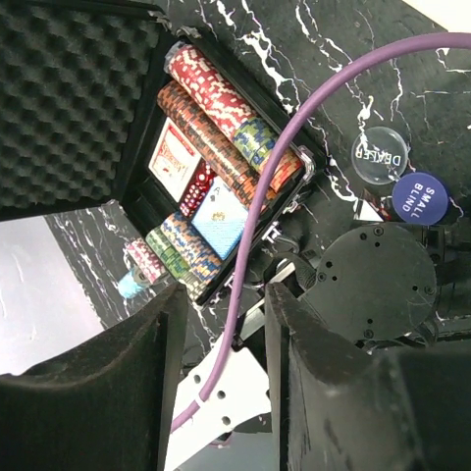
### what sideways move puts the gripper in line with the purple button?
0.157 metres right

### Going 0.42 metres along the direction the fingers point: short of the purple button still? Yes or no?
No

